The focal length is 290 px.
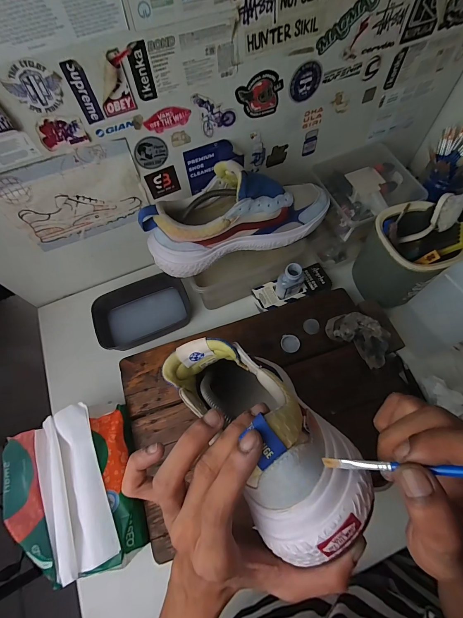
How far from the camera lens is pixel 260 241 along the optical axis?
470 millimetres

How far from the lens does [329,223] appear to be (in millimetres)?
581

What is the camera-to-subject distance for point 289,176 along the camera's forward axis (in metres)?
0.556

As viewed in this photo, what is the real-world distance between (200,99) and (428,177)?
1.587 feet

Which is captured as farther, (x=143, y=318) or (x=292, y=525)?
(x=143, y=318)

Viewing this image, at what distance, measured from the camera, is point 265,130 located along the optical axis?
1.517 feet

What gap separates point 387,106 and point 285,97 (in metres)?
0.224

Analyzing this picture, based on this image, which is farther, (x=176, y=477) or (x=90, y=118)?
(x=90, y=118)

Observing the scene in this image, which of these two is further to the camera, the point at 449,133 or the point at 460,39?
the point at 449,133

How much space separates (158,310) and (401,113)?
0.595 meters

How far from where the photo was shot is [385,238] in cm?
43.8

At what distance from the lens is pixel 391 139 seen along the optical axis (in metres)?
0.602

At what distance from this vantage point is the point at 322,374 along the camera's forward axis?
46.5 centimetres

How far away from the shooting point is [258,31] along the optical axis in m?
0.347

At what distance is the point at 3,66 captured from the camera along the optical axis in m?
0.286

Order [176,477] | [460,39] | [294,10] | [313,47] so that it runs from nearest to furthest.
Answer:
[176,477], [294,10], [313,47], [460,39]

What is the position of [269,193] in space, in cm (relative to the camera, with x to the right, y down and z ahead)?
(5.4, -16.5, 41.7)

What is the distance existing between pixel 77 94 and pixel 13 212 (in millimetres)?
183

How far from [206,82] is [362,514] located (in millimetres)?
473

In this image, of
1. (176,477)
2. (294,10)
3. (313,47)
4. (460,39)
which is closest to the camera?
(176,477)

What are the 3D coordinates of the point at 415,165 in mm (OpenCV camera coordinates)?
(439, -343, 696)

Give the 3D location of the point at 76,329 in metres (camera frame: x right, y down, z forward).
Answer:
(-0.320, 0.041, 0.602)

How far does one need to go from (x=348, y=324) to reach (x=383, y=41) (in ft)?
1.347
